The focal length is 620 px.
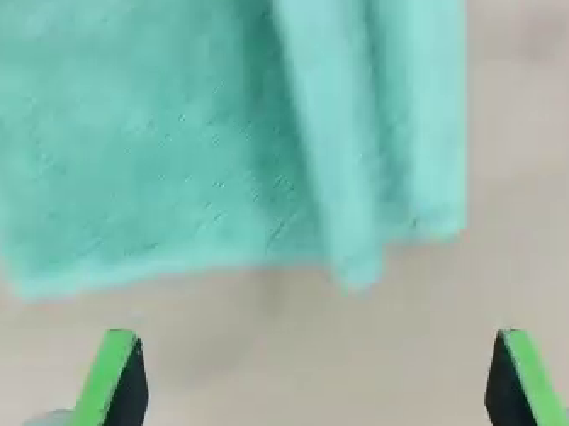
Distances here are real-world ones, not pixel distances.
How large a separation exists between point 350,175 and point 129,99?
78 mm

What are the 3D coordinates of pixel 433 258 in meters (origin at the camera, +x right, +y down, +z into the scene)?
(0.057, 0.018, 0.228)

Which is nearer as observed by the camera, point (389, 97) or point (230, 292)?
point (389, 97)

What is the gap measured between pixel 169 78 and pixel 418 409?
0.571ft

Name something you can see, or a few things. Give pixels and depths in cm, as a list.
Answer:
- towel (196, 22): 18.7 cm

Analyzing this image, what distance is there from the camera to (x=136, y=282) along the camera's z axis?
22.6 cm

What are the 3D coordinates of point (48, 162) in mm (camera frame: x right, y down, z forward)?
(-83, -17, 205)

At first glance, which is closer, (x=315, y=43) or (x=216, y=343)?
(x=315, y=43)

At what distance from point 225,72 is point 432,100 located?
2.79 inches

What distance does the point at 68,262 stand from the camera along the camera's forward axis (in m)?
0.22

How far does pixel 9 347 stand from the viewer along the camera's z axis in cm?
23.7

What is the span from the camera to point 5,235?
0.22m

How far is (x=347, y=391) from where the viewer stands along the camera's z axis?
0.823 ft

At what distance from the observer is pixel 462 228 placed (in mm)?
223

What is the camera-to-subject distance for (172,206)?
212 mm

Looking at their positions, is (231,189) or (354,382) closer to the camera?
(231,189)

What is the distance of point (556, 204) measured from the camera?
0.22 m

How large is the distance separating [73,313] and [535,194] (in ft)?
0.61
